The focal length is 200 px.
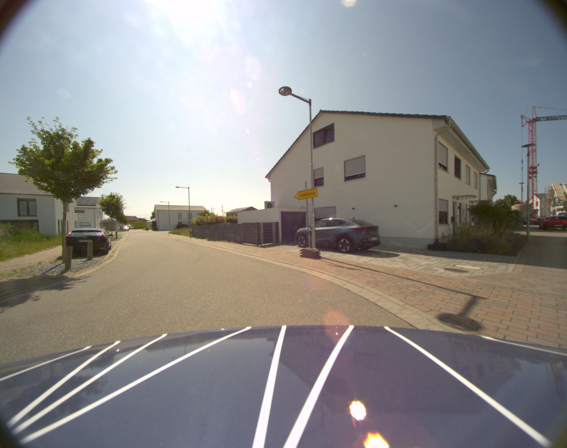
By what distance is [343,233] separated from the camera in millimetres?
8762

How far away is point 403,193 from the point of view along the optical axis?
10.2m

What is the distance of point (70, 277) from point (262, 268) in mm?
6602

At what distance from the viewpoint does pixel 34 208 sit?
28968 mm

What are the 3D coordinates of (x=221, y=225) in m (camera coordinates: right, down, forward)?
(-5.54, -0.04, 17.39)

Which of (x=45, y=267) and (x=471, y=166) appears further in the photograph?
(x=471, y=166)

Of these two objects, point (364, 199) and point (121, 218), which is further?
point (121, 218)

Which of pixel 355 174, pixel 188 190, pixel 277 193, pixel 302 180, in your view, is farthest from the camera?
pixel 188 190

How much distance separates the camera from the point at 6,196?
2538 cm

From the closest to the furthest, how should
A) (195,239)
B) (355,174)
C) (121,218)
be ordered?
(355,174) → (195,239) → (121,218)

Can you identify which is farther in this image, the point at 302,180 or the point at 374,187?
the point at 302,180

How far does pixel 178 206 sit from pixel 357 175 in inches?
2514

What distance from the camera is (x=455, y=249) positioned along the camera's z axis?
29.3 ft

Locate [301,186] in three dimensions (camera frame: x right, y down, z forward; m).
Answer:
(1.33, -3.14, 15.80)

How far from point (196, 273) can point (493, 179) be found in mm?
31906

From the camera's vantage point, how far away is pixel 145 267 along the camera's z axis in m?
8.29

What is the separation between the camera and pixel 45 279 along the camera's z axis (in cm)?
666

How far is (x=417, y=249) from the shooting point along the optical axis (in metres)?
9.78

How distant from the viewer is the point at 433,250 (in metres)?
9.06

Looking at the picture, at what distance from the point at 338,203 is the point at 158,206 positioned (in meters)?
63.1

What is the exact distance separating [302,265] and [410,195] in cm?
689

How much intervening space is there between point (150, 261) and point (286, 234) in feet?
26.1

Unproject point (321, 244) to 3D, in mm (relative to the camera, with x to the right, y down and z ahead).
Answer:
(1760, 892, 9636)
